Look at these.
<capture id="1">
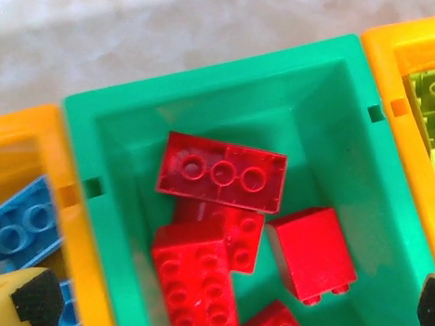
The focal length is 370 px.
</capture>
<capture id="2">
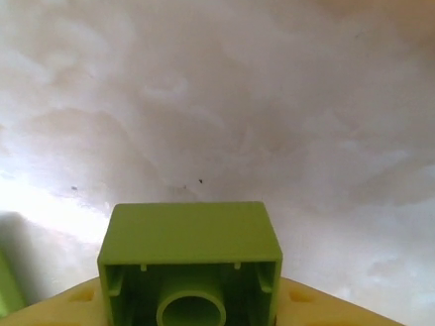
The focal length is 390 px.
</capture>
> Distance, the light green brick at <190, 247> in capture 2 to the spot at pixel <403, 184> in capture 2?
Around 0.083 metres, point to point.
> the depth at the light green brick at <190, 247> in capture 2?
It's about 0.071 metres away.
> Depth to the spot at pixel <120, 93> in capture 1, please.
Close to 0.137 metres.
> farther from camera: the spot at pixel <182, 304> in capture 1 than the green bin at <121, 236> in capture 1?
Yes
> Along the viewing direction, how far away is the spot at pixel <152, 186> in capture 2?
It's roughly 0.118 metres from the lens.
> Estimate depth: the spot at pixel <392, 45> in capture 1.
Its depth is about 0.147 metres.
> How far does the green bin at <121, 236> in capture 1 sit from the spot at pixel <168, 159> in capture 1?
It's about 0.064 metres.
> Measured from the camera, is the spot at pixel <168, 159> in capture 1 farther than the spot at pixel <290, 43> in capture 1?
No
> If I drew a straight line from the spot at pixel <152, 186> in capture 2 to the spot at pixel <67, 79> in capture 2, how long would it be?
0.040 metres
